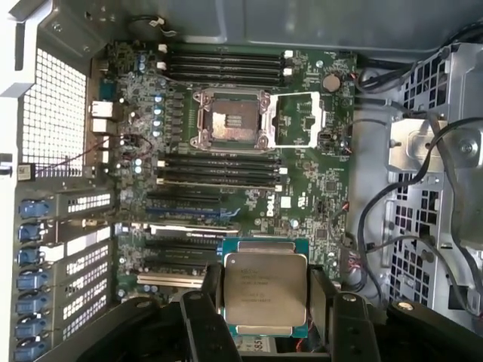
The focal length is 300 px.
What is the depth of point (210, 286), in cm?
13.1
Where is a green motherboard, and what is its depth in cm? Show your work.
Position in the image: (230, 150)
Endpoints: (116, 170), (348, 177)
Apparent size = √((348 − 116)² + (177 − 170)²) = 232 px
Real size ≈ 28.5 cm
Distance from the camera = focal length × real size / apparent size = 300 × 28.5 / 232 = 36.9 cm
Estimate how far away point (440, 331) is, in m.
0.092
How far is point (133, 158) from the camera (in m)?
0.365
